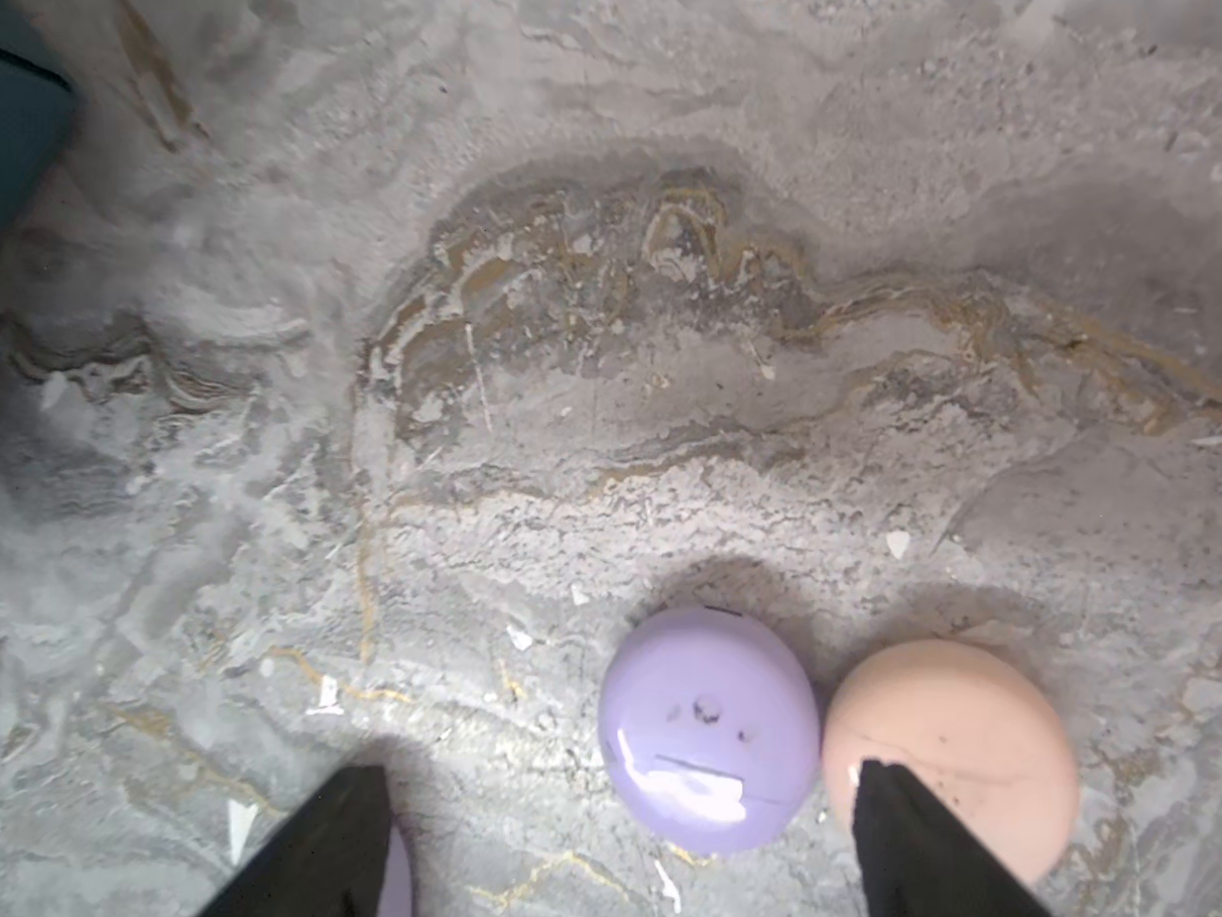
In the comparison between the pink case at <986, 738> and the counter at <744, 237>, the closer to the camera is the pink case.
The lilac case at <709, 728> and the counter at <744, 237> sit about 4.0 inches from each other.
